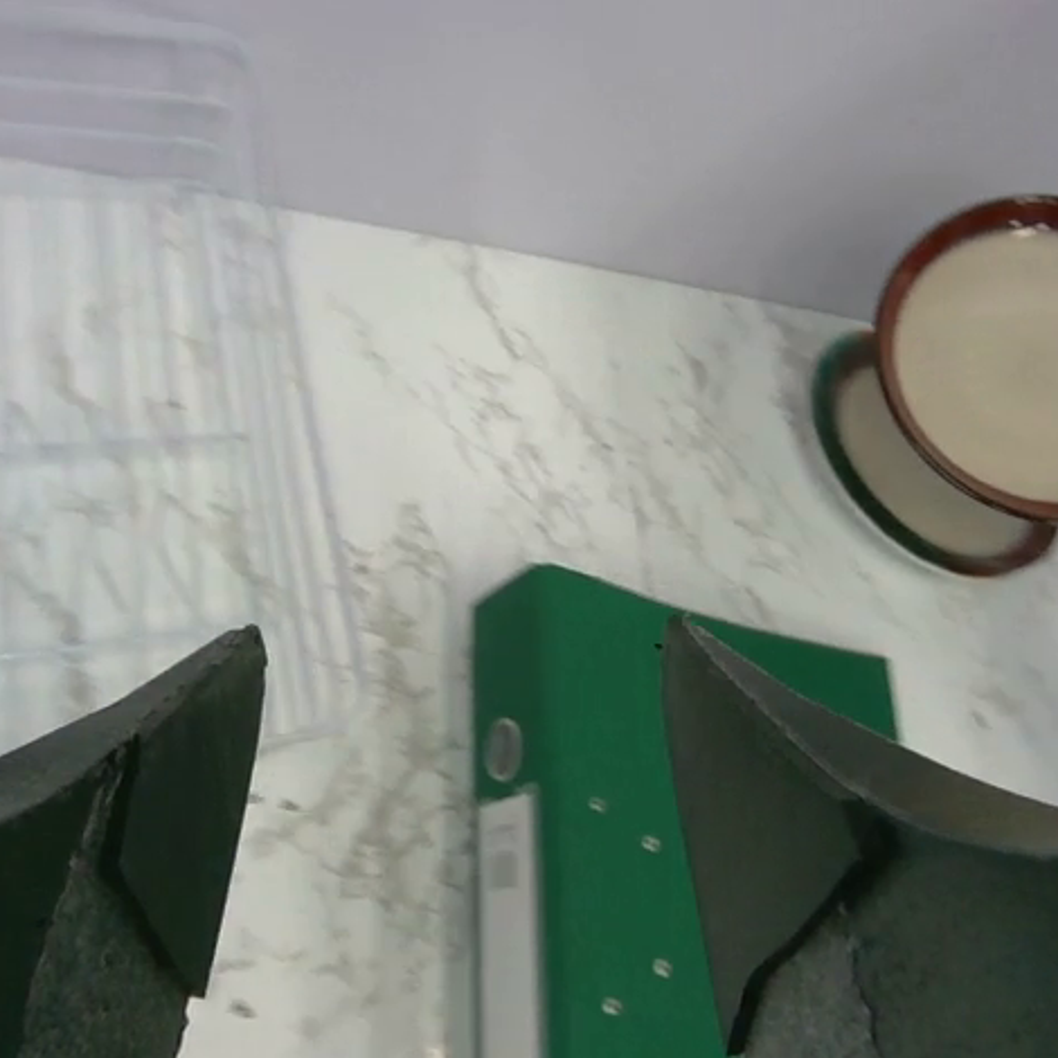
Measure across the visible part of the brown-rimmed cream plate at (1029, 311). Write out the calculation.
Actual size ≈ 19.5 cm
Opposite edges: (1026, 196), (1026, 516)
Size in pixels = 516 − 196 = 320 px
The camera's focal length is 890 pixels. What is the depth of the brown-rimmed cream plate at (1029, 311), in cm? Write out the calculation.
Depth = focal length × actual size ÷ size in pixels = 890 × 19.5 ÷ 320 = 54.2 cm
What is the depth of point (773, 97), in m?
0.542
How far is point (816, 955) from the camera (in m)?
0.084
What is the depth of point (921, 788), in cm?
8.0
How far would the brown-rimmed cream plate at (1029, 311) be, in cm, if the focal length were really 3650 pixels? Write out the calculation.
Depth = focal length × actual size ÷ size in pixels = 3650 × 19.5 ÷ 320 = 222.4 cm
